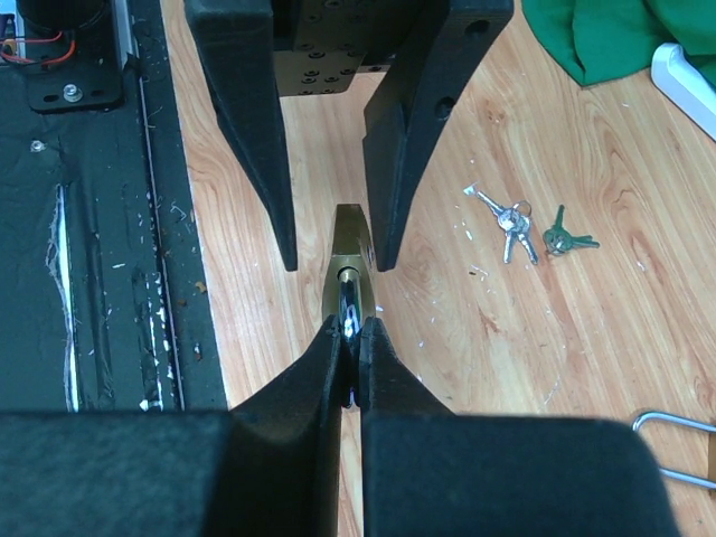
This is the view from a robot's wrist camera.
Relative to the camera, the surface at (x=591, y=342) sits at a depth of 14.8in.
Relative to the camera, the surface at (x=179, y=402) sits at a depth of 13.6in.
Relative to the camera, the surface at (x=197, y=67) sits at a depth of 16.6in.
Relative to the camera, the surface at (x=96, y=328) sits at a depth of 13.7in.
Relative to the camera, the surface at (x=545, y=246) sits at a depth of 15.7in.
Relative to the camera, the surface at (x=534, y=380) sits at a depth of 14.3in.
